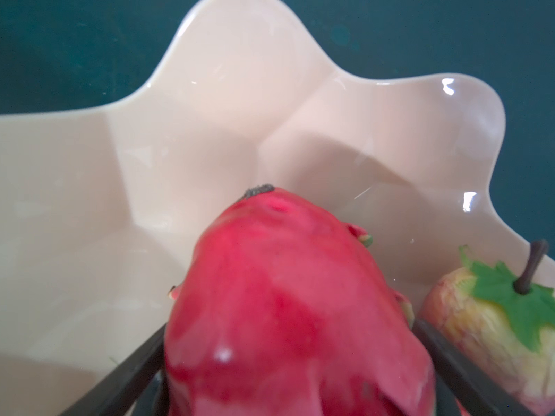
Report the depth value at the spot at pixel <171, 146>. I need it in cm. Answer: 11.6cm
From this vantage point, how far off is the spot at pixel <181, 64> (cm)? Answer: 12.1cm
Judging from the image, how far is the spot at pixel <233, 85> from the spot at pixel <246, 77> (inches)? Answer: 0.3in
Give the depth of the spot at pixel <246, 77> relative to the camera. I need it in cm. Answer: 11.2cm
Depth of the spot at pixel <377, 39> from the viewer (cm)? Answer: 14.4cm
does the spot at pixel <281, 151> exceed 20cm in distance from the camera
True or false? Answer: False
